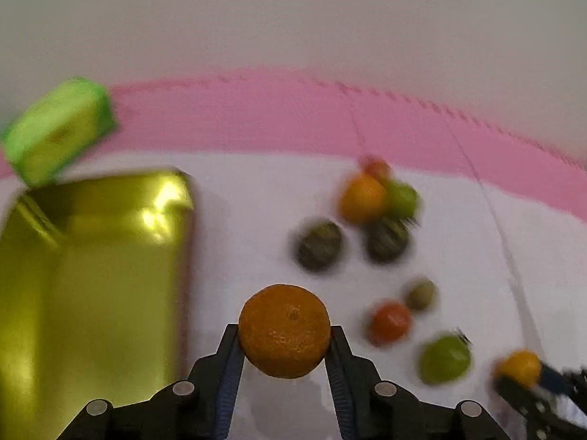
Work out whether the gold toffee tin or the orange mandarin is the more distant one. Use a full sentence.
In this photo, of the gold toffee tin and the orange mandarin, the more distant one is the gold toffee tin.

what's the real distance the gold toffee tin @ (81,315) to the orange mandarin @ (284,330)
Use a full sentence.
The actual distance between the gold toffee tin and the orange mandarin is close to 16.9 cm.

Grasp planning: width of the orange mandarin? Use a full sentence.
The width of the orange mandarin is 3.5 cm.

